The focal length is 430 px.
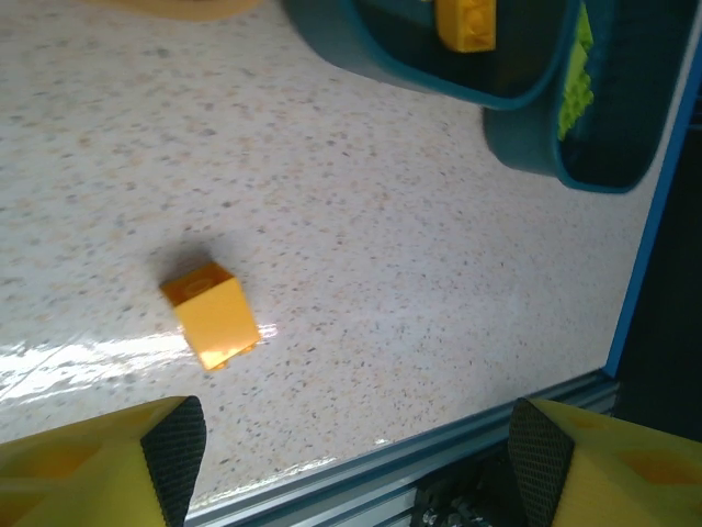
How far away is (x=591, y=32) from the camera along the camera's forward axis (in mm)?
364

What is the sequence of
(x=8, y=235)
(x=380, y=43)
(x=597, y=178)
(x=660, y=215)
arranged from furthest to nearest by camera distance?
(x=660, y=215) → (x=597, y=178) → (x=380, y=43) → (x=8, y=235)

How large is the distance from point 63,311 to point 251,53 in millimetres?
150

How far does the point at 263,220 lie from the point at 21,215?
108mm

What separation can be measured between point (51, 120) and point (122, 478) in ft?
0.548

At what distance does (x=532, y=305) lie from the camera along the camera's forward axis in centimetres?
42.6

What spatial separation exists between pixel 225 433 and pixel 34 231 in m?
0.152

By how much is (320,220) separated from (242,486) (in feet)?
0.588

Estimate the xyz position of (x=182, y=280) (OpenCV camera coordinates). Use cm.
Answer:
(-8.4, 0.9, 21.3)

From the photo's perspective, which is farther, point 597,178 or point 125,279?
point 597,178

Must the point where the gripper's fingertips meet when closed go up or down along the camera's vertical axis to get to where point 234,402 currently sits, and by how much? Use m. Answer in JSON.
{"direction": "down", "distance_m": 0.049}

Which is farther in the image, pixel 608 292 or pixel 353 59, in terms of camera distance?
pixel 608 292

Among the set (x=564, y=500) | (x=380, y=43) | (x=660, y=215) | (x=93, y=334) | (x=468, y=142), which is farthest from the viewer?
(x=660, y=215)

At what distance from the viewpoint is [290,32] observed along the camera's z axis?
0.716 feet

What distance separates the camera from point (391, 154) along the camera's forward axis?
27.6 centimetres

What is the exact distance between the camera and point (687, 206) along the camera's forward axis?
0.559 metres

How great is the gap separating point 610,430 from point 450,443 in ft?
1.190

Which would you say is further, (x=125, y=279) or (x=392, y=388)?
(x=392, y=388)

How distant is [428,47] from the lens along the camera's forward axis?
0.875ft

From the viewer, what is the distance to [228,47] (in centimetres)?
20.3

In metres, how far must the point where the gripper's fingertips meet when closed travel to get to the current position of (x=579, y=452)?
0.044

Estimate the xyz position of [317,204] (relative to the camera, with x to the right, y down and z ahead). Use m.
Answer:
(-0.020, -0.034, 0.254)

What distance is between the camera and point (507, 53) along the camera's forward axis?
266 millimetres

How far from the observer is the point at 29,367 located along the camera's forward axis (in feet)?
0.618

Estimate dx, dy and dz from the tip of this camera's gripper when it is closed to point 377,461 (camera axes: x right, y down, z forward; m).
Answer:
(0.021, 0.129, 0.257)

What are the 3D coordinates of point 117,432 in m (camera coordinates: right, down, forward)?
(-0.039, 0.029, 0.071)

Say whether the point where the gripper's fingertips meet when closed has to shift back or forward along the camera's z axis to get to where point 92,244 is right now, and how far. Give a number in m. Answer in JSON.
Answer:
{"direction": "forward", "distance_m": 0.098}
